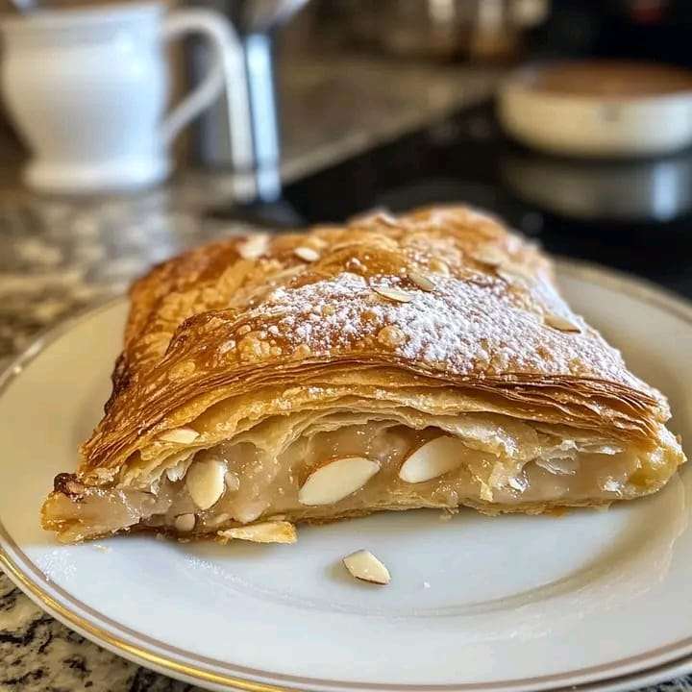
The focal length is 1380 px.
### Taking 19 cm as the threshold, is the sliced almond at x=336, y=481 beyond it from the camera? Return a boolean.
true

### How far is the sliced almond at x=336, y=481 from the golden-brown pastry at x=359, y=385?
2.2 cm

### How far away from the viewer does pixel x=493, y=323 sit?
27.7 cm

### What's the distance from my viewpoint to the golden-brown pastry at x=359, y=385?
26.8 cm

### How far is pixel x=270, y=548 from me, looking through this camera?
27.0 cm

